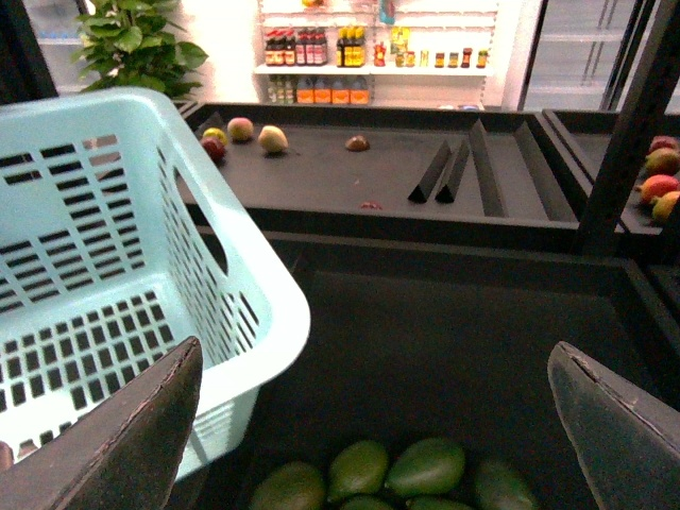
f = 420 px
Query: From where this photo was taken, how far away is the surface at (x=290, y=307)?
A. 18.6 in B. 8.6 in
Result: B
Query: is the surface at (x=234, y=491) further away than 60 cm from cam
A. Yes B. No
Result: B
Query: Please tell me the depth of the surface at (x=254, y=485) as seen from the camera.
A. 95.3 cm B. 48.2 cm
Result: B
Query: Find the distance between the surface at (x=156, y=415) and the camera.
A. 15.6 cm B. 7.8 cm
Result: B
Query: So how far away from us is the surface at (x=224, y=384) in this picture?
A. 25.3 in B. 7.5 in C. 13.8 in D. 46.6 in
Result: B
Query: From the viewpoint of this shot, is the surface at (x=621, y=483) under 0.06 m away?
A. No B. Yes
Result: A
